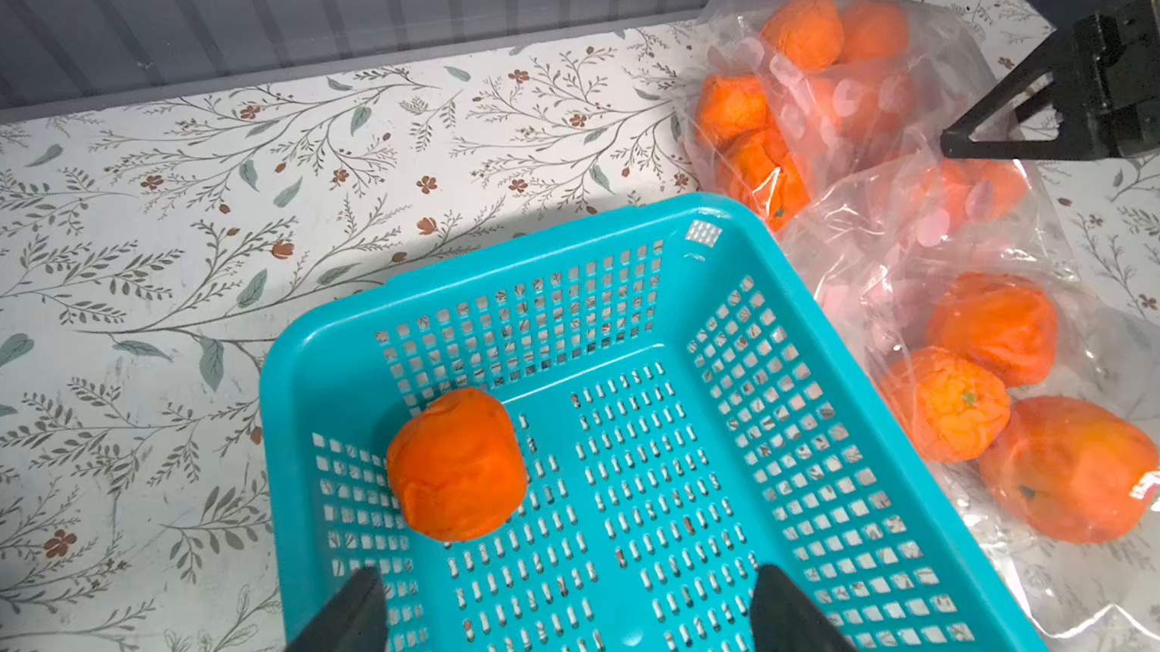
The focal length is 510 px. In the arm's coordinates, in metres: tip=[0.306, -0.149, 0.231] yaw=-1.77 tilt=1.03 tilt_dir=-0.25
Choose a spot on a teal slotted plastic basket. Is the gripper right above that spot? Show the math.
Teal slotted plastic basket: pixel (714, 445)
Going straight down, the gripper lands at: (538, 623)
Error right in the image ≈ 0.111 m
Error up in the image ≈ 0.092 m
Image right, in the arm's axes = (cos(yaw), sin(yaw)) = (cos(-1.77), sin(-1.77)) = (-0.198, -0.980)
Image up, in the arm's axes = (-sin(yaw), cos(yaw)) = (0.980, -0.198)
Move = error right * image right + error up * image up = 0.111 * (-0.198, -0.980) + 0.092 * (0.980, -0.198) = (0.068, -0.127) m
Goal = tip + move = (0.306, -0.149) + (0.068, -0.127) = (0.374, -0.276) m
Distance to move = sqrt(0.068^2 + (-0.127)^2) = 0.144 m
Lined up (within 0.02 m)? 0.144 >= 0.02, so no
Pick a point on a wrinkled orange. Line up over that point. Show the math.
Wrinkled orange: pixel (948, 401)
Going straight down, the gripper lands at: (538, 623)
Error right in the image ≈ 0.243 m
Error up in the image ≈ 0.105 m
Image right, in the arm's axes = (cos(yaw), sin(yaw)) = (cos(-1.77), sin(-1.77)) = (-0.198, -0.980)
Image up, in the arm's axes = (-sin(yaw), cos(yaw)) = (0.980, -0.198)
Move = error right * image right + error up * image up = 0.243 * (-0.198, -0.980) + 0.105 * (0.980, -0.198) = (0.055, -0.259) m
Goal = tip + move = (0.306, -0.149) + (0.055, -0.259) = (0.361, -0.408) m
Distance to move = sqrt(0.055^2 + (-0.259)^2) = 0.265 m
Already lined up (within 0.02 m)? 0.265 >= 0.02, so no
